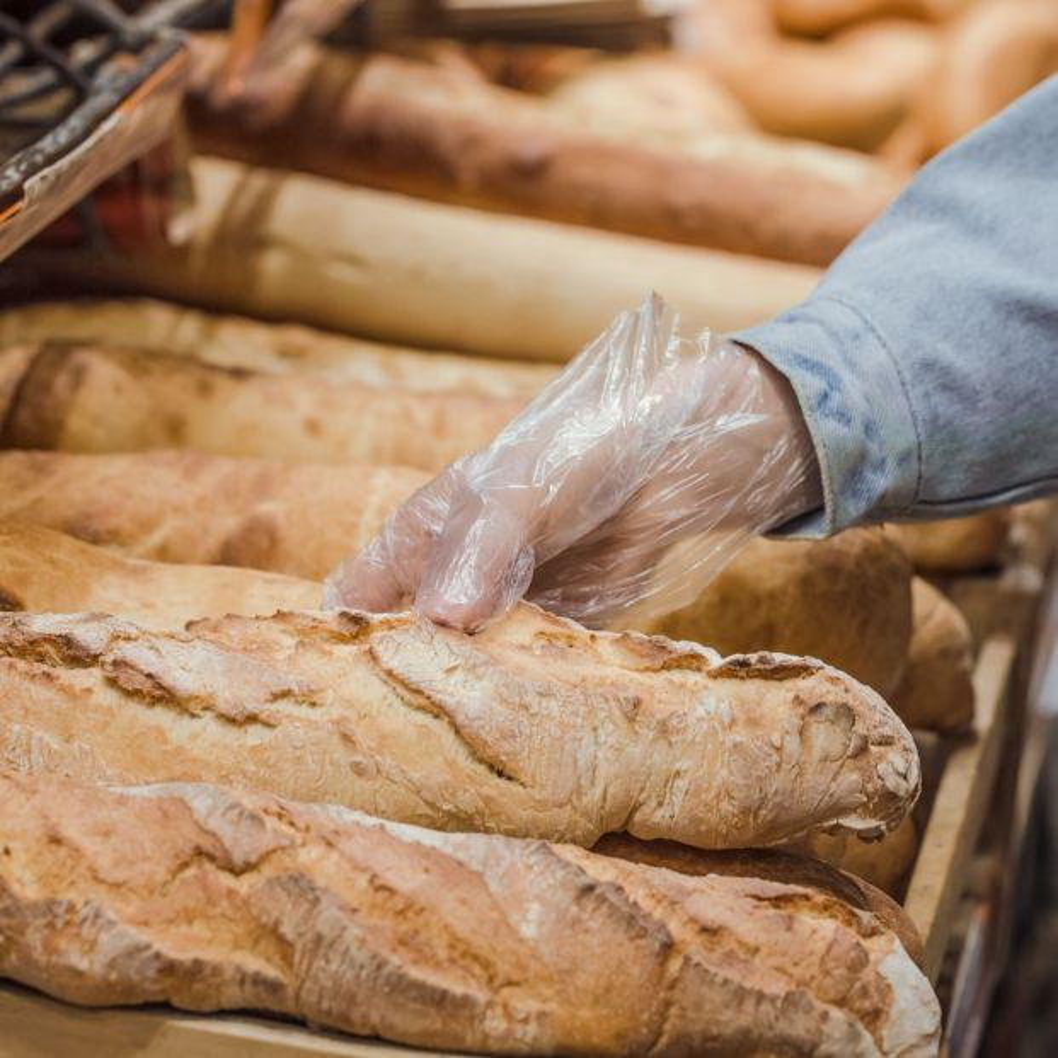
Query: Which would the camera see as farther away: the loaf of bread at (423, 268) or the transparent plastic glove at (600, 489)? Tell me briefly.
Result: That would be the loaf of bread.
